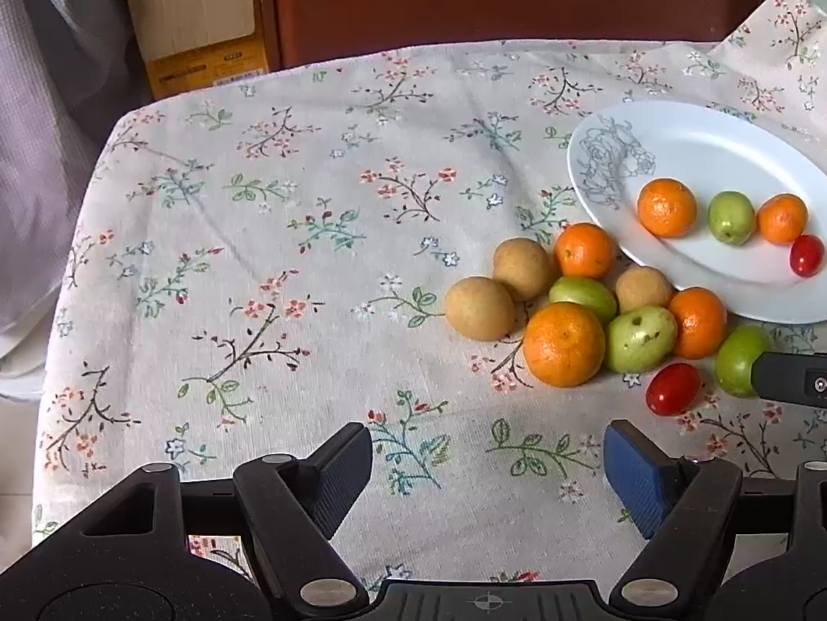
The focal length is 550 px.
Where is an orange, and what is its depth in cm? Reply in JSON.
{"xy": [564, 345], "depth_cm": 21.4}
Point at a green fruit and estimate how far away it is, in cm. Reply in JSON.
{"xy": [642, 338], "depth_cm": 21.8}
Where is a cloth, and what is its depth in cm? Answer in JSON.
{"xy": [275, 235], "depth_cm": 27.4}
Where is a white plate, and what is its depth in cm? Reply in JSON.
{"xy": [626, 145], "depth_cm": 34.0}
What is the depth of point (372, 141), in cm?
33.3
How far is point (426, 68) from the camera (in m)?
0.38
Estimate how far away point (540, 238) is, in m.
0.29
